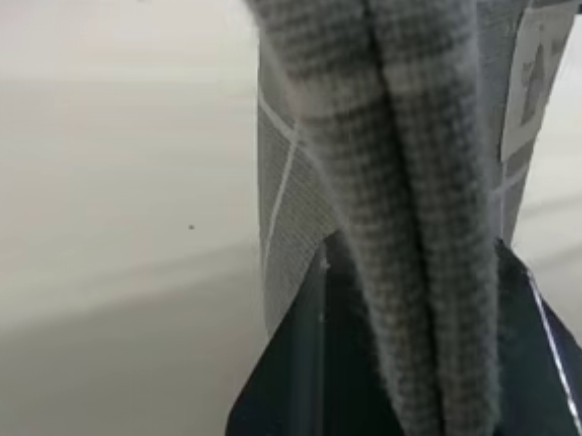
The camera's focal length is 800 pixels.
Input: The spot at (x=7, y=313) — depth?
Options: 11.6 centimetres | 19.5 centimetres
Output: 19.5 centimetres
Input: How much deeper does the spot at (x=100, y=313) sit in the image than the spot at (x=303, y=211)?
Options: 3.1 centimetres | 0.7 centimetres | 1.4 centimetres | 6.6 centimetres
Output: 6.6 centimetres
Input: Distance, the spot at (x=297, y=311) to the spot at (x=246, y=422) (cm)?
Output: 1.3 centimetres
